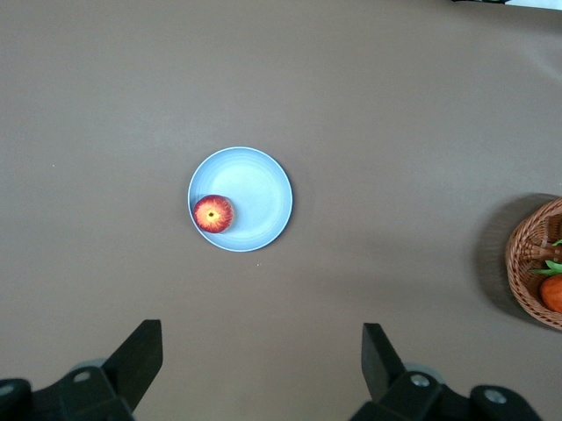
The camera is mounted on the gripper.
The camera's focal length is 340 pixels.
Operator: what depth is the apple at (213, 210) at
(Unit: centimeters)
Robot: 60.7 cm.
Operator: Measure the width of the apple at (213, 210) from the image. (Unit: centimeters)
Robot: 7.3 cm.
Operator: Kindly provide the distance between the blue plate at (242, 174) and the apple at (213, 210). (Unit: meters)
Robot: 0.097 m.
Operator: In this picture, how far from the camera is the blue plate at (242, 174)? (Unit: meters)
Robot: 0.656 m.
